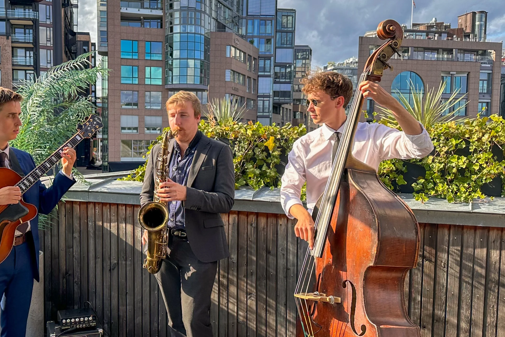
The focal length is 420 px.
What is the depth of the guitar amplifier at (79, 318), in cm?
335.2
